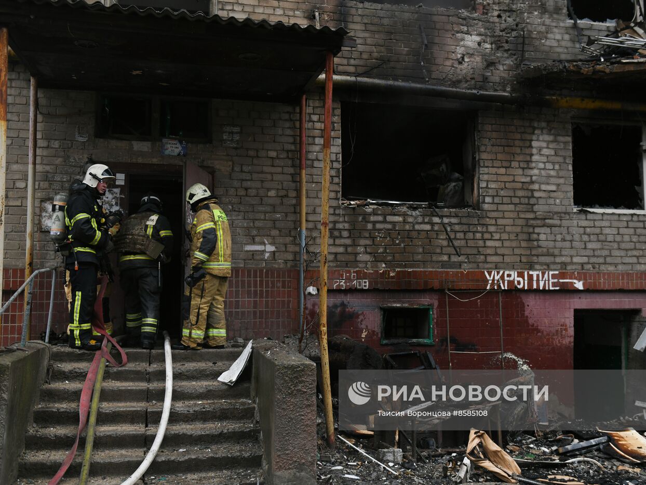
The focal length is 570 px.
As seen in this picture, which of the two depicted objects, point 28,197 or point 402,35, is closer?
point 28,197

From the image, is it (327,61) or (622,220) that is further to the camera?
(622,220)

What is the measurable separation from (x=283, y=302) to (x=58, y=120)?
11.7 ft

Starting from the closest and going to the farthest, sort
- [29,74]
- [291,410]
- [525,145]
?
[291,410] → [29,74] → [525,145]

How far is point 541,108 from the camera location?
8500 millimetres

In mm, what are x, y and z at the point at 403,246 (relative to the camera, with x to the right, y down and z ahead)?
(1123, 51, 7945)

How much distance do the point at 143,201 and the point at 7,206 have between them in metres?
1.59

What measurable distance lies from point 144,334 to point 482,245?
4706 millimetres

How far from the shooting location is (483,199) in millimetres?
8244

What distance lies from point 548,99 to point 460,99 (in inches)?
56.2

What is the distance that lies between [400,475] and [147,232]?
378 cm

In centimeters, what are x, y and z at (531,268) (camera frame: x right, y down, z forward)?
(302, 38, 823)

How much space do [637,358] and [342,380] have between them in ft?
15.3

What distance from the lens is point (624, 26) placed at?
8828 mm

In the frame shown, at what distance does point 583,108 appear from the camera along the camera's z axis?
8.57 metres

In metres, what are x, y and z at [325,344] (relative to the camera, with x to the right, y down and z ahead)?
(0.03, 1.08, 6.08)

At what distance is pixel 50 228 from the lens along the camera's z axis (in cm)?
693

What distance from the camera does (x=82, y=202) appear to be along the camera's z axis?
240 inches

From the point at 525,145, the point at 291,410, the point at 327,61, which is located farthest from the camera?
the point at 525,145

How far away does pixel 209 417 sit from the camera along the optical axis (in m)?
5.45

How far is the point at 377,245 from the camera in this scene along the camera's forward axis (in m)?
7.86

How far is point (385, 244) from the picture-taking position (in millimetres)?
7886

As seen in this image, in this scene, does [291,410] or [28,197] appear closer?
[291,410]
